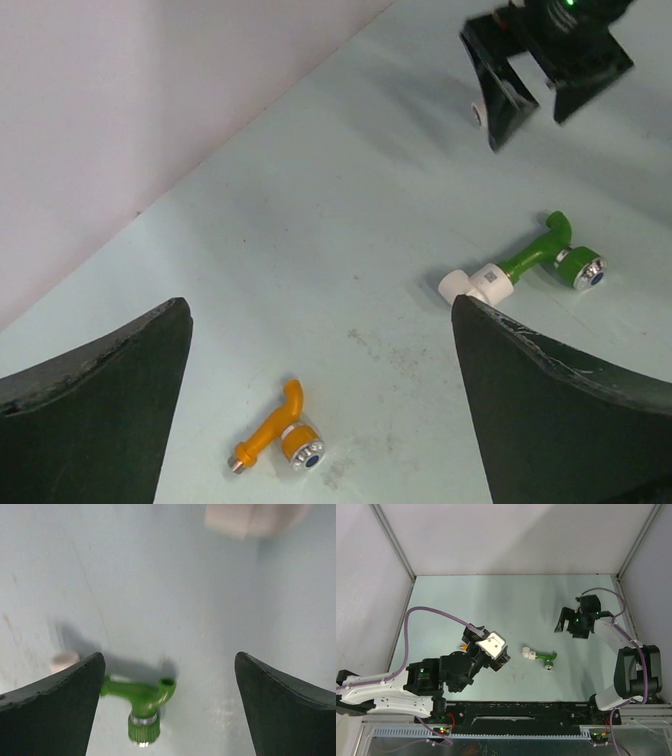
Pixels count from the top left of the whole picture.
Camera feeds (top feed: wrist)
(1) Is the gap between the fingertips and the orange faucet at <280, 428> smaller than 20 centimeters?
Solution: No.
